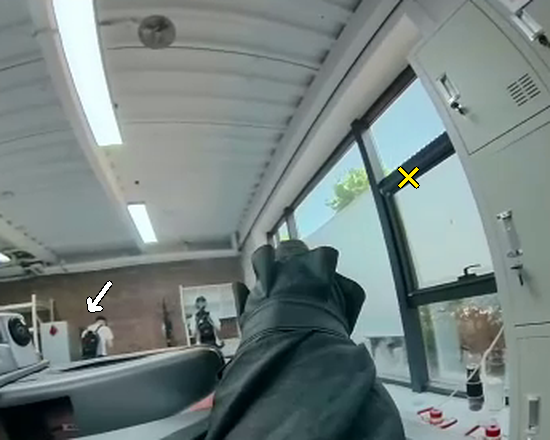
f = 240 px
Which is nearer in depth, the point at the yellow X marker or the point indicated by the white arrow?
point at the yellow X marker
